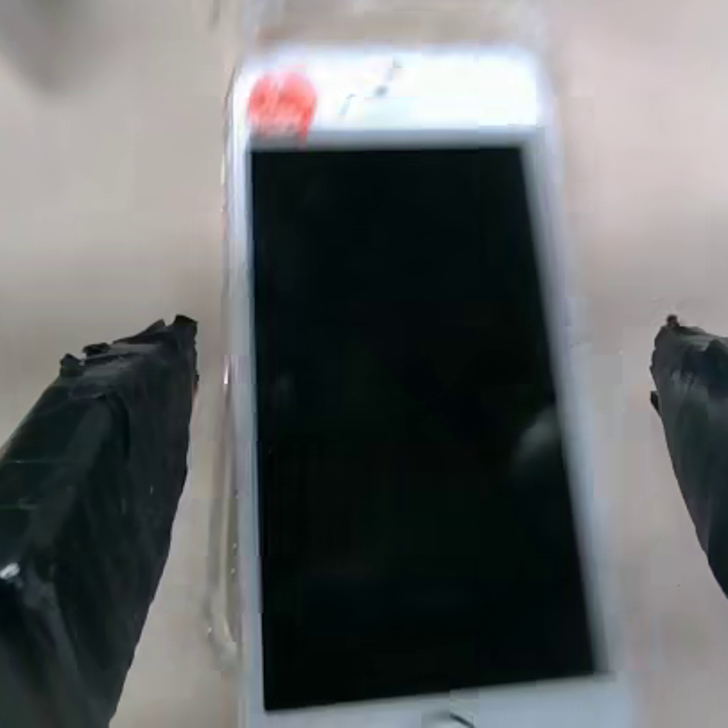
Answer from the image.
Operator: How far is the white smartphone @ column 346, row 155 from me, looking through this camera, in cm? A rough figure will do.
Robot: Around 13 centimeters.
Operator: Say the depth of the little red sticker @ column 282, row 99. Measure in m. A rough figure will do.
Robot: Roughly 0.13 meters.
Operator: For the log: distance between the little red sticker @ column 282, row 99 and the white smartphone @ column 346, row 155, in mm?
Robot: About 16 millimeters, straight-line.
